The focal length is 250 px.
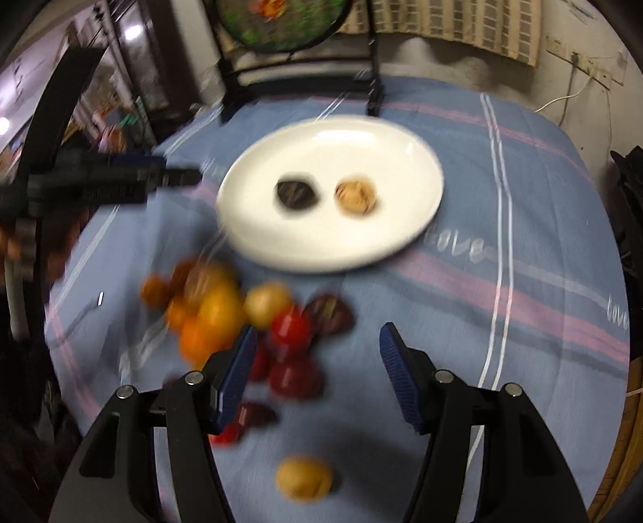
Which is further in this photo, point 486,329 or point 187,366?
point 187,366

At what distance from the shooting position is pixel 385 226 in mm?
238

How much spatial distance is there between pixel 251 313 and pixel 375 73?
17.50 inches

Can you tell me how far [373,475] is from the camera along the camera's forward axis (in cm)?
13.0

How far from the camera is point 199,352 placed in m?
0.172

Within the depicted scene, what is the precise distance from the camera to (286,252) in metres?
0.239

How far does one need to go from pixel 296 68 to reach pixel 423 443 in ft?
4.465

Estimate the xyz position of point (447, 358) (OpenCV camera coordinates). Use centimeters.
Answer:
(9.9, 7.5, 16.9)

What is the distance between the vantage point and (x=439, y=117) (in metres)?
0.344

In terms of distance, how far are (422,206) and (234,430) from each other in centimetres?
25.7

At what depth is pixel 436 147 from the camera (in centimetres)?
30.2

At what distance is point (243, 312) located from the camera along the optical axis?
0.574ft

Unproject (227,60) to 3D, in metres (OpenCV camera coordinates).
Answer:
(-0.213, -0.461, 0.411)

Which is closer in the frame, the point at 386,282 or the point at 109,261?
the point at 386,282

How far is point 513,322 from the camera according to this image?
0.167m

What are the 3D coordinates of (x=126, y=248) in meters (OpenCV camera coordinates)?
(-0.302, -0.021, 0.304)

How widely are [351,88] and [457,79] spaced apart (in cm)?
70.6

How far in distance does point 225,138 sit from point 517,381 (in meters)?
0.555

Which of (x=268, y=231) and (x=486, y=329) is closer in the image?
(x=486, y=329)

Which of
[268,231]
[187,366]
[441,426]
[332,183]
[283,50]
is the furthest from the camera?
[283,50]

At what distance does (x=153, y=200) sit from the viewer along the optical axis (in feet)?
1.141

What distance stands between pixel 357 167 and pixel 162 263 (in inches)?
10.73

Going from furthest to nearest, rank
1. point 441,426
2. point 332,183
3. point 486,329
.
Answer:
point 332,183 → point 486,329 → point 441,426
